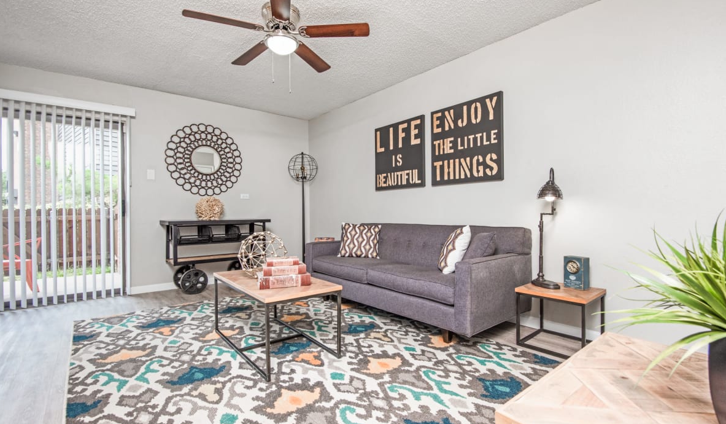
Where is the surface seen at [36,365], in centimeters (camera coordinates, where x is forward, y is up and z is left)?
(220, -100, 212)

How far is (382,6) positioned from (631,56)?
5.85 ft

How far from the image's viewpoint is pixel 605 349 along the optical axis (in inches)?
47.4

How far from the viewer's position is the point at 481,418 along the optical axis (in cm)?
158

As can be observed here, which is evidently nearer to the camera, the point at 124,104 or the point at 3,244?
the point at 3,244

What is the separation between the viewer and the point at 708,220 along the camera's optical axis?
2.05 metres

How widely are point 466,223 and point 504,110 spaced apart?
110 centimetres

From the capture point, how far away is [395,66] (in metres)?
3.59

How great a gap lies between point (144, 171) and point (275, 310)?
2.68 m

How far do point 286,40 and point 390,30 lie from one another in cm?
101

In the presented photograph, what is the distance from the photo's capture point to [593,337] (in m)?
2.51

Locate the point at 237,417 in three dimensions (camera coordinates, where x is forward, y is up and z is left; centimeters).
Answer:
(161, -98, 60)

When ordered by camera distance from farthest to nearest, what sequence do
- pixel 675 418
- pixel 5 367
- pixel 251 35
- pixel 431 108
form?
pixel 431 108 > pixel 251 35 > pixel 5 367 > pixel 675 418

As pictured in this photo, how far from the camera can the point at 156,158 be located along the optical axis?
14.2 feet

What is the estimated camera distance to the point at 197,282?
424 cm

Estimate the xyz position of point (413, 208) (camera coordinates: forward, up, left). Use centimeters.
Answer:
(391, 4, -59)

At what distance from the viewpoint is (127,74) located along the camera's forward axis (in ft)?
12.5

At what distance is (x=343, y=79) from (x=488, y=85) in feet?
5.39

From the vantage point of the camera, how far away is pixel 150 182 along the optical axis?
4.30 m

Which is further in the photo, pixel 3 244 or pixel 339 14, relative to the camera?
pixel 3 244

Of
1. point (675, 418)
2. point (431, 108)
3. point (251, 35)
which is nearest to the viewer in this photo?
point (675, 418)

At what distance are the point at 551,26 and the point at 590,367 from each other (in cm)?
272
